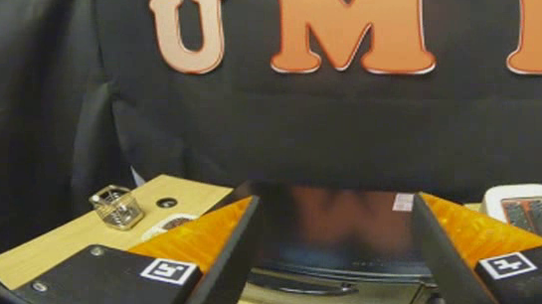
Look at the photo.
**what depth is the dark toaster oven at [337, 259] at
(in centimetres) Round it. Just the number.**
34

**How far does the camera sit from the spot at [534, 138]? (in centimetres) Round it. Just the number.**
53

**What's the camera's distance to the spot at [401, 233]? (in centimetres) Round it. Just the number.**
36

